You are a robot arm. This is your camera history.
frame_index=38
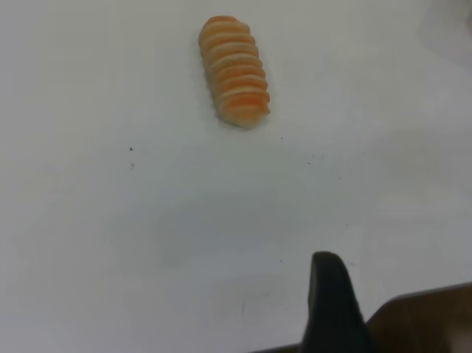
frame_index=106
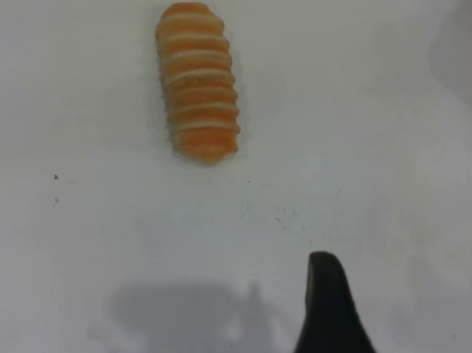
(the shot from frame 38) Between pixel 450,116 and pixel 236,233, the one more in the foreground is pixel 236,233.
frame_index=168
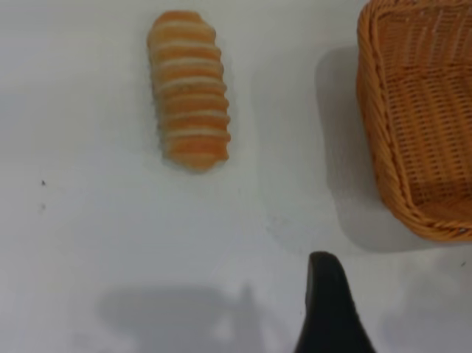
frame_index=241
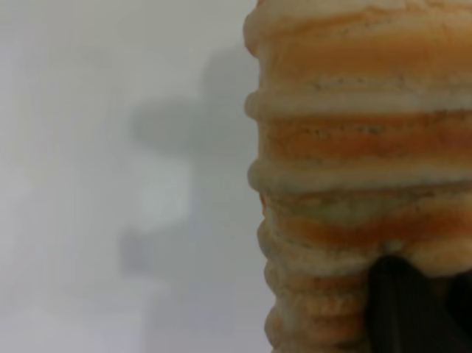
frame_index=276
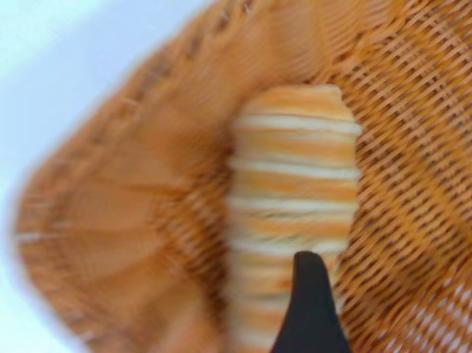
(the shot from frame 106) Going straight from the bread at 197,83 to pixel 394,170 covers 7.5 inches.
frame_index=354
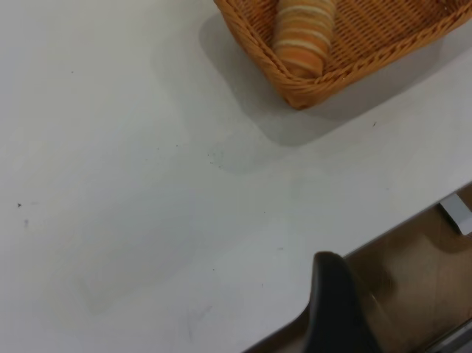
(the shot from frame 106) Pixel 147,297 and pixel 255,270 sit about 3.3 inches from each other.
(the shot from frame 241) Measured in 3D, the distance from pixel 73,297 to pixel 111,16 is 5.7 inches.
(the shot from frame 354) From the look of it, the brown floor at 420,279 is 45.2 inches from the camera.
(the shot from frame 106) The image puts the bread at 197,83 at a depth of 13.4 inches.
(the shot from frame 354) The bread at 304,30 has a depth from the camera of 18.0 inches.
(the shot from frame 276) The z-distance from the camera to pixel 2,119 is 9.1 inches.
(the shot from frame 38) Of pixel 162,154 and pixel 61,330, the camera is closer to pixel 61,330.
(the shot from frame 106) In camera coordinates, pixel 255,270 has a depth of 14.0 inches.
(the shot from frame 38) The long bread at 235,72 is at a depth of 18.0 inches.
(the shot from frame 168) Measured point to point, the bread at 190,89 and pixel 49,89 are 5.1 inches apart.
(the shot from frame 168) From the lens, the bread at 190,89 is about 13.4 inches away.
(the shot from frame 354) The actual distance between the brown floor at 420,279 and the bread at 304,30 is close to 35.1 inches.
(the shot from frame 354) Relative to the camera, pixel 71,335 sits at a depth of 14.4 inches.
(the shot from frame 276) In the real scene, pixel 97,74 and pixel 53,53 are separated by 1.0 inches, point to point.
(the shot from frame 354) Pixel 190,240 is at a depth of 16.0 inches.
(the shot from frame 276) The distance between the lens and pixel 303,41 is 9.3 inches.
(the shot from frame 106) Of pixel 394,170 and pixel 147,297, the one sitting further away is pixel 394,170.
